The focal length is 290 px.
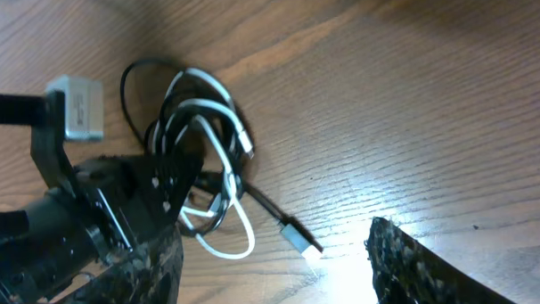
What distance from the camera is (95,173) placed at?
0.198 metres

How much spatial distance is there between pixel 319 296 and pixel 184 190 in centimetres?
15.4

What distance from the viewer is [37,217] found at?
172mm

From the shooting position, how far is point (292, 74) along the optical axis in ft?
0.753

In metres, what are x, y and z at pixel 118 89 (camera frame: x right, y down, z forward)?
(-0.167, -0.068, 0.313)

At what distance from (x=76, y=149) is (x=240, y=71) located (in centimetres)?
26.1

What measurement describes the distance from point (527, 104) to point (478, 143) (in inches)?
1.29

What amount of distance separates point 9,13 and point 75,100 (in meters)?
0.315

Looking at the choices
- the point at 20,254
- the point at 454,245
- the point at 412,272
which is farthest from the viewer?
the point at 454,245

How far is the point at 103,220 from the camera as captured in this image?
0.609 feet

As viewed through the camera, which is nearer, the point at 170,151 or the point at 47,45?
the point at 170,151

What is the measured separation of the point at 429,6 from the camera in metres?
0.183

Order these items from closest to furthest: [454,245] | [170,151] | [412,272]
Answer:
[412,272] < [454,245] < [170,151]

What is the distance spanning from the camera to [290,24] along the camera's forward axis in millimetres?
222

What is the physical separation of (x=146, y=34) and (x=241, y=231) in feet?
0.706

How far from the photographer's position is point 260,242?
0.278 meters

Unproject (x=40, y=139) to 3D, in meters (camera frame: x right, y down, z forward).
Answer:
(-0.145, -0.008, 0.180)

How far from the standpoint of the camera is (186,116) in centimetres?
26.9

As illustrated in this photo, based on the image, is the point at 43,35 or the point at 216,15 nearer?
the point at 216,15

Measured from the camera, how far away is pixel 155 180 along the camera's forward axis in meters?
0.214

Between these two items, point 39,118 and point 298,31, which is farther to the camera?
point 298,31

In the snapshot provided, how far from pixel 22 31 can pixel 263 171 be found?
36.6 centimetres

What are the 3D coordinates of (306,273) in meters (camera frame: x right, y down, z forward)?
(0.033, 0.110, 0.263)
